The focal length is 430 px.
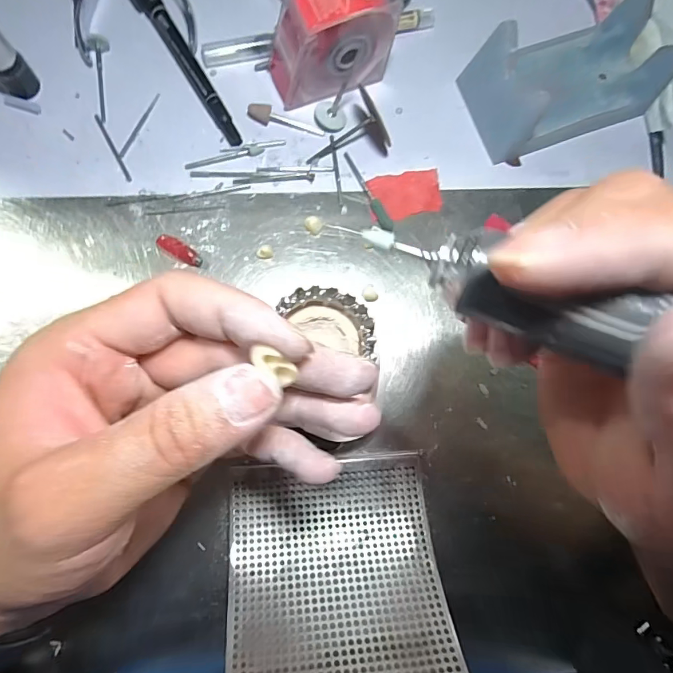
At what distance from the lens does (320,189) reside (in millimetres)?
255

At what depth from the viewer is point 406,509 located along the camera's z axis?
0.711 feet

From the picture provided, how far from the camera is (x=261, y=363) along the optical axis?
0.12 m

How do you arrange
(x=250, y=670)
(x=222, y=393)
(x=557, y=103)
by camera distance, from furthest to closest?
1. (x=557, y=103)
2. (x=250, y=670)
3. (x=222, y=393)

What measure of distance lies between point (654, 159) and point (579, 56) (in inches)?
3.12

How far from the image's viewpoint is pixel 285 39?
9.29 inches

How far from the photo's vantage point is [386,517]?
214mm

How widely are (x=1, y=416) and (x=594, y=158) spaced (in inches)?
12.95

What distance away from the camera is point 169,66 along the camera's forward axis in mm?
256

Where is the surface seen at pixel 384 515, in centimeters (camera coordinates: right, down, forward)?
(2.4, 9.1, 21.4)

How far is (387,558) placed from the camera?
20.4 centimetres

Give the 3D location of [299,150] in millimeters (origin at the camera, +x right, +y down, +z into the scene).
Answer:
(-23, -108, 257)

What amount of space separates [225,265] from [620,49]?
10.89 inches

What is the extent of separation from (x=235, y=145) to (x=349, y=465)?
19.2cm

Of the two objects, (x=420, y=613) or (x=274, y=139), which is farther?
(x=274, y=139)

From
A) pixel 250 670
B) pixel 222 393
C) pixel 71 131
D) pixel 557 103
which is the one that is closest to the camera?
pixel 222 393

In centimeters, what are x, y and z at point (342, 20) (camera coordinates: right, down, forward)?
(0.2, -15.3, 21.7)

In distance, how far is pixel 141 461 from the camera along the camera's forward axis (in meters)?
0.11

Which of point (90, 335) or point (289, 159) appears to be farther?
point (289, 159)

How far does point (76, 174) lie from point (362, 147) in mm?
163

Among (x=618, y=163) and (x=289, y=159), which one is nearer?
(x=289, y=159)

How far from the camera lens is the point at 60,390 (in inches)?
4.79
